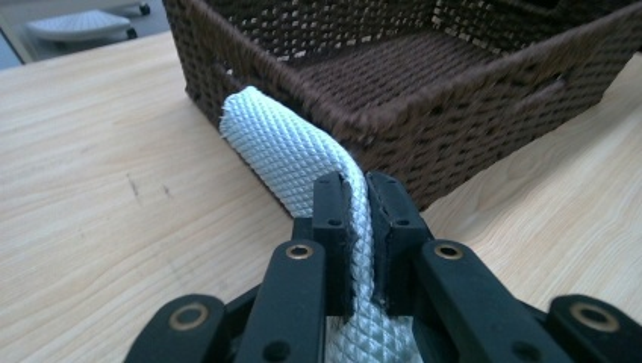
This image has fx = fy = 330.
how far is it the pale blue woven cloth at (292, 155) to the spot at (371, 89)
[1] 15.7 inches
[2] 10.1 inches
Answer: [2] 10.1 inches
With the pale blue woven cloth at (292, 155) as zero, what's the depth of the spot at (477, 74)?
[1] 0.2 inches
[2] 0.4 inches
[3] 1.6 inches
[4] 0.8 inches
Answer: [3] 1.6 inches
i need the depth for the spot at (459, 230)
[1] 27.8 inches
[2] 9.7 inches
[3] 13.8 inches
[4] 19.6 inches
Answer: [2] 9.7 inches
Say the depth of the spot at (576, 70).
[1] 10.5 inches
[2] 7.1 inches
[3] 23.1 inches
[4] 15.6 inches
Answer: [1] 10.5 inches
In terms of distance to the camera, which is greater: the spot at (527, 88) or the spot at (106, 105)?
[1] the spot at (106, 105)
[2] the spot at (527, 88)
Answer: [1] the spot at (106, 105)
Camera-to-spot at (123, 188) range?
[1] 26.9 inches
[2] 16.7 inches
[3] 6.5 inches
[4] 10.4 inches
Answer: [4] 10.4 inches
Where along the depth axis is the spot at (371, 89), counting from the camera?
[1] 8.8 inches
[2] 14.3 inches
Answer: [2] 14.3 inches
